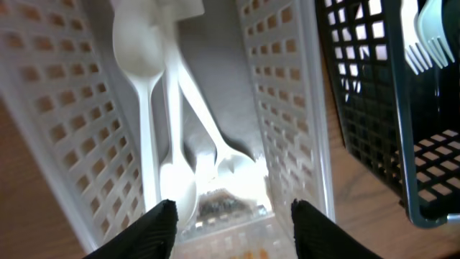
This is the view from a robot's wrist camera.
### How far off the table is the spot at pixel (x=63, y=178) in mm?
84 millimetres

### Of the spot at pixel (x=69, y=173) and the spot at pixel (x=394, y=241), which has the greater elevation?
the spot at pixel (x=69, y=173)

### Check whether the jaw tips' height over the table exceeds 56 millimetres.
yes

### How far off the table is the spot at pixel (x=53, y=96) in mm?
66 millimetres

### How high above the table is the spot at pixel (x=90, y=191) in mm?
73 millimetres

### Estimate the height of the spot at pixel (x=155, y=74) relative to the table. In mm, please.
0 millimetres

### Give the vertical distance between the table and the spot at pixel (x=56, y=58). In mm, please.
49 millimetres

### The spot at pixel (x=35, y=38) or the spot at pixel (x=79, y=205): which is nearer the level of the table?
the spot at pixel (x=35, y=38)

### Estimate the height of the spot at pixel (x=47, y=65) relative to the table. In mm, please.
59 millimetres

